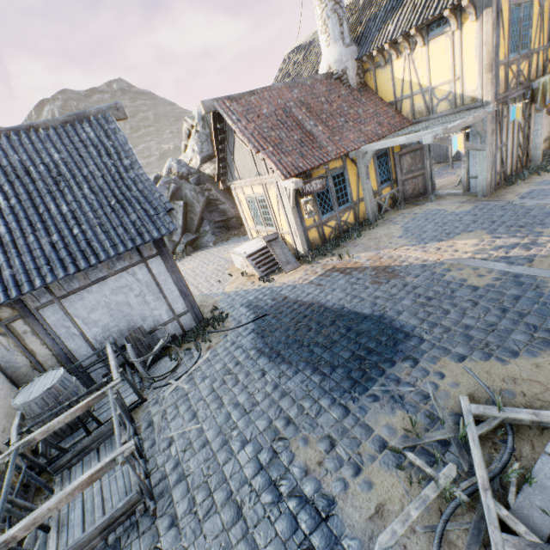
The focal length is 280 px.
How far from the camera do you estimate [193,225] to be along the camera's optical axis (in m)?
16.2

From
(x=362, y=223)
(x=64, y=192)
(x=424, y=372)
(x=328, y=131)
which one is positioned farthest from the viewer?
(x=362, y=223)

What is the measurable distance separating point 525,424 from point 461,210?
818 cm

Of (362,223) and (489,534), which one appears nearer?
(489,534)

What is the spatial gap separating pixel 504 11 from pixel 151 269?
12.5 m

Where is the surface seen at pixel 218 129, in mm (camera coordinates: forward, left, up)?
(10008, 2048, 5301)

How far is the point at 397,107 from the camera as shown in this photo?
11125 mm

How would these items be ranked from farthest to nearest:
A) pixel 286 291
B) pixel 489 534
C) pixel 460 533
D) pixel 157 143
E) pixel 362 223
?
1. pixel 157 143
2. pixel 362 223
3. pixel 286 291
4. pixel 460 533
5. pixel 489 534

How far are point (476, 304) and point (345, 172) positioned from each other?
6569mm

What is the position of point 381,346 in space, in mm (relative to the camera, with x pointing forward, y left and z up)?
(5238, -2038, -1367)

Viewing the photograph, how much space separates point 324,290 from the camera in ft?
25.2

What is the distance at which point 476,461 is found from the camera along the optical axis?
308 cm

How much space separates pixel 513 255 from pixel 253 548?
759 centimetres

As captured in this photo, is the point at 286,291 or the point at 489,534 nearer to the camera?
the point at 489,534

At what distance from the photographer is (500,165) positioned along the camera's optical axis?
991 cm

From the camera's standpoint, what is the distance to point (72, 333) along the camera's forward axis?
640 cm

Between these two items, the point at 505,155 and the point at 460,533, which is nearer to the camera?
the point at 460,533

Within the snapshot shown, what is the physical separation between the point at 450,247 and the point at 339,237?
3.86 m

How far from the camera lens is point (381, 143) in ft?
29.8

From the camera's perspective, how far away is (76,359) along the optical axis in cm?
651

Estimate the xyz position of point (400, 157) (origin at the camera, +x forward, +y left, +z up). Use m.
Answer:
(11.05, -5.03, 4.72)

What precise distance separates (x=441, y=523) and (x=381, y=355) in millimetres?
2493

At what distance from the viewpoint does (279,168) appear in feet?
27.9
